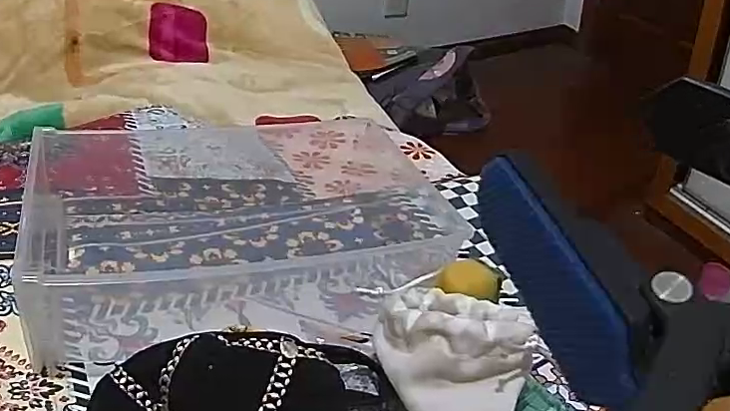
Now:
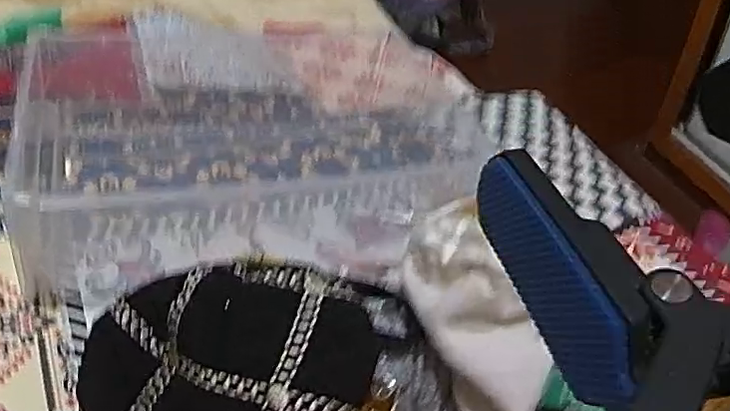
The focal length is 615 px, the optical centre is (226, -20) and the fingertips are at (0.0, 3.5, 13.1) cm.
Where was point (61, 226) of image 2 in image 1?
[64, 305]
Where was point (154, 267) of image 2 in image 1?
[150, 340]
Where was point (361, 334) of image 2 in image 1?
[332, 391]
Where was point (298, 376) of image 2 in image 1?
out of view
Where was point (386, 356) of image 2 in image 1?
out of view
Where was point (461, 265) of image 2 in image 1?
[423, 331]
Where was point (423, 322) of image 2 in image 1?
[393, 383]
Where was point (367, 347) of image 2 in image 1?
[338, 402]
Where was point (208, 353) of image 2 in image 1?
[194, 409]
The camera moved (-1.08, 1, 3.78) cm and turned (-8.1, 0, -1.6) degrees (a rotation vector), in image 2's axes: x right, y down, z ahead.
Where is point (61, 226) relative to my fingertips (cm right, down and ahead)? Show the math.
In image 1: (64, 305)
Lens distortion: too large to triangulate
Estimated depth ≈ 25.3 cm
Right of the camera ≈ -7.4 cm
Down from the camera ≈ 11.0 cm
Offset = (right, down, depth) − fingertips = (-7.4, 11.0, 25.3) − (0.0, 3.5, 13.1) = (-7.4, 7.5, 12.2) cm
Between the fingers? no
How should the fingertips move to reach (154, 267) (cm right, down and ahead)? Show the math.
In image 1: (150, 340)
Lens distortion: too large to triangulate
Estimated depth ≈ 28.1 cm
Right of the camera ≈ -3.6 cm
Down from the camera ≈ 14.3 cm
Offset = (right, down, depth) − fingertips = (-3.6, 14.3, 28.1) − (0.0, 3.5, 13.1) = (-3.6, 10.8, 15.0) cm
Between the fingers? no
